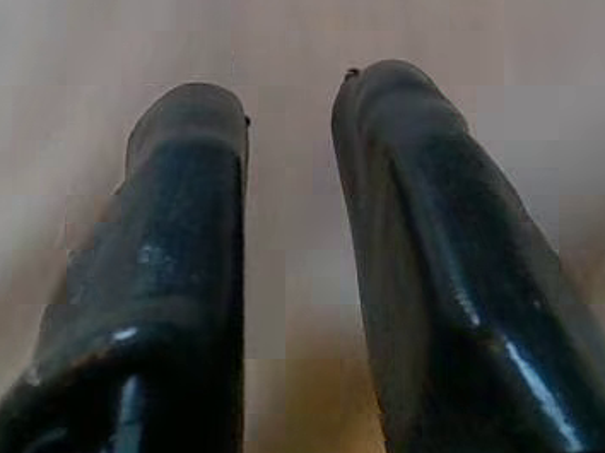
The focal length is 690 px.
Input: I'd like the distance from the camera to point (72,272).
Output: 6.4 centimetres
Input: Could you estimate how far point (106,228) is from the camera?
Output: 6.4 centimetres
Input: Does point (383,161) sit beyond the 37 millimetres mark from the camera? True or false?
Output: true
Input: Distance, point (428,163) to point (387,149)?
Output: 0.5 centimetres
